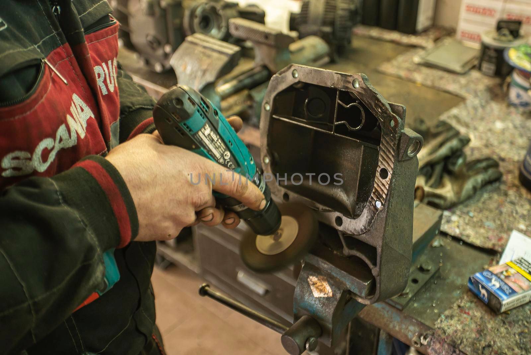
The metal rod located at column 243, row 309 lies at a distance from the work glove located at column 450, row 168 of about 16.7 inches.
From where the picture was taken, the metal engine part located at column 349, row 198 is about 30.5 inches away.
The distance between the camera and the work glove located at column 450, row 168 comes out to 41.0 inches.
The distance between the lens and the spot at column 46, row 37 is 26.8 inches.
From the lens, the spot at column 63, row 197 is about 24.6 inches away.
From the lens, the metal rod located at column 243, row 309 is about 32.4 inches away.
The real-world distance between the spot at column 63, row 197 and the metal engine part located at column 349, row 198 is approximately 12.7 inches.
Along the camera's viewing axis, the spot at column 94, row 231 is 25.2 inches out.
